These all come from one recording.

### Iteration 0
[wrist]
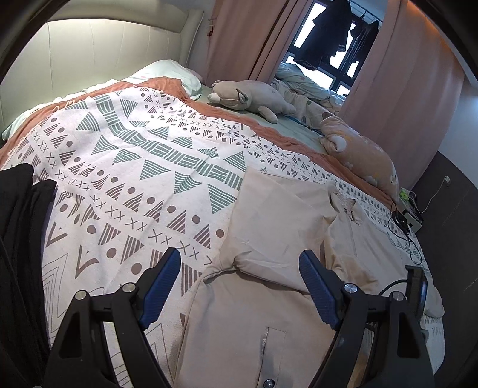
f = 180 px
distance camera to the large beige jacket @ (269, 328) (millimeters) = 185
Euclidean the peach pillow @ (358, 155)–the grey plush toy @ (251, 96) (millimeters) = 676

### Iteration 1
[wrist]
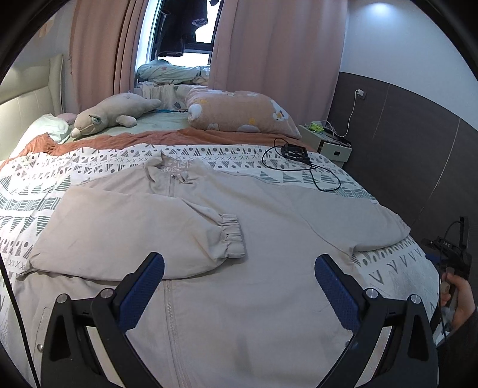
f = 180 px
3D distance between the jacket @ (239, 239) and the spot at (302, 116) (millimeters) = 1639
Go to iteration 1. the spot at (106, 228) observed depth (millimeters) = 294
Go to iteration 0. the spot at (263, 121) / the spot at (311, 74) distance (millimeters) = 1545
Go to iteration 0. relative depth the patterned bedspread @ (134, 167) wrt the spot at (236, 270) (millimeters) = 92
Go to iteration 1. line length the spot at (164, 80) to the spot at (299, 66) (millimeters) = 1184
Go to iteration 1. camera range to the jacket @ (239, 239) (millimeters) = 322
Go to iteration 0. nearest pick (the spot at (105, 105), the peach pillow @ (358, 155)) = spot at (105, 105)
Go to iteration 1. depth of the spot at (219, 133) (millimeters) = 842
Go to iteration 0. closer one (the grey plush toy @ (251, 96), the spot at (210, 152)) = spot at (210, 152)
